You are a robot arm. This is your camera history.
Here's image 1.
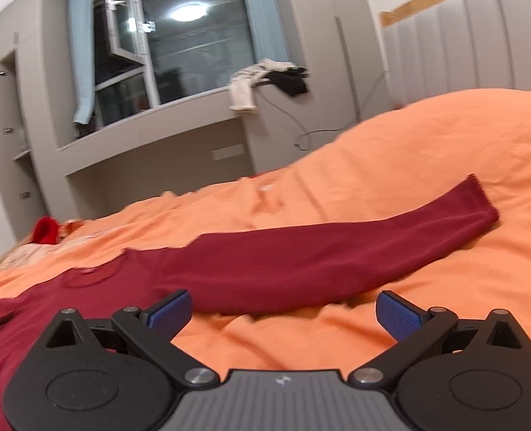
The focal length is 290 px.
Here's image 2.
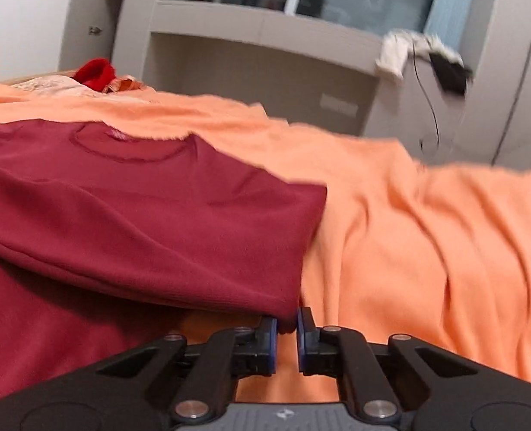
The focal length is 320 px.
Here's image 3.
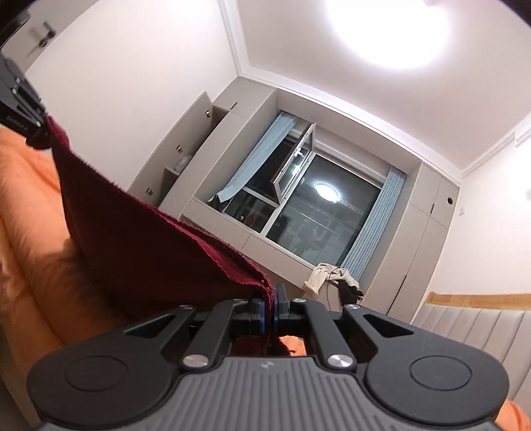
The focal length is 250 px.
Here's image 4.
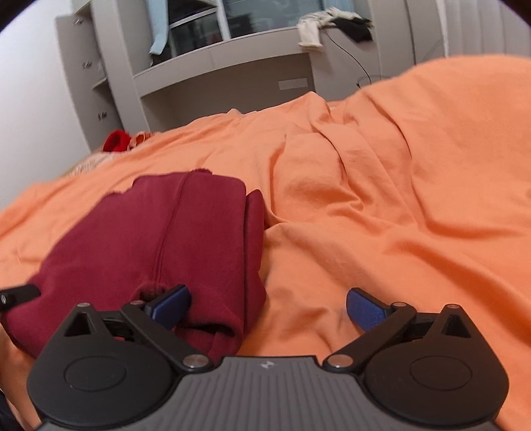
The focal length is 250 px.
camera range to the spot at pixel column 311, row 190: 26 cm
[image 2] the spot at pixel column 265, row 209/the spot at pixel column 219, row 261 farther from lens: the spot at pixel column 265, row 209
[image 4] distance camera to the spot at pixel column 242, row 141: 44 cm
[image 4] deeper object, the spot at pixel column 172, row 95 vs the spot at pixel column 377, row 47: the spot at pixel column 172, row 95
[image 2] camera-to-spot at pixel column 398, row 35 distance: 140 cm
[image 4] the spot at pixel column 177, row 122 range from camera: 213 cm
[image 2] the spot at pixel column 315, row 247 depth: 23 cm
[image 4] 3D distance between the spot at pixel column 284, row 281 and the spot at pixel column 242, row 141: 35 cm
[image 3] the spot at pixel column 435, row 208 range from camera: 213 cm
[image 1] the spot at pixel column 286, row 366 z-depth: 20 cm
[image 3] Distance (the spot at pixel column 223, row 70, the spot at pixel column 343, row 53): 138 cm
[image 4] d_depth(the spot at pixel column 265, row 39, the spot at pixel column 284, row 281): 109 cm
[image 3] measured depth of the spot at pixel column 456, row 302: 116 cm
